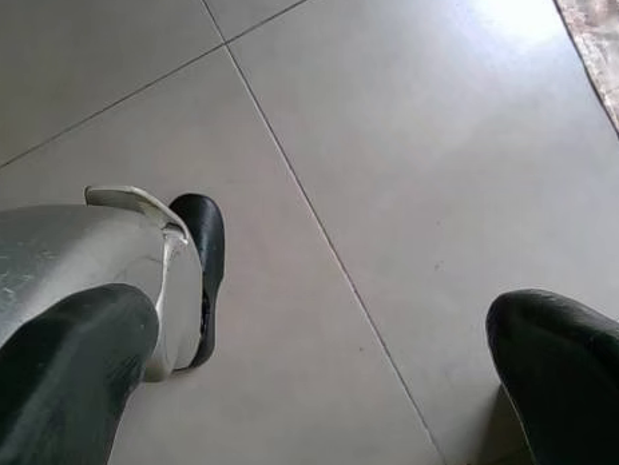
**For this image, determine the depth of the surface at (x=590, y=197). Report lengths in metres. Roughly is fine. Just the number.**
0.66

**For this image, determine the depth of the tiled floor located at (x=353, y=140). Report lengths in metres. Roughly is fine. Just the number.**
0.64

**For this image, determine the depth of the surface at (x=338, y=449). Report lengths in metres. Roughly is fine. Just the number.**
0.65

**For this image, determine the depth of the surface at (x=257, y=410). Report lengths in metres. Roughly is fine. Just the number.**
0.64

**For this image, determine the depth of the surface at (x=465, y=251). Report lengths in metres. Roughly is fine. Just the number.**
0.65

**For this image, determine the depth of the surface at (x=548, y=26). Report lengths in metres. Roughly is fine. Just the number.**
0.65

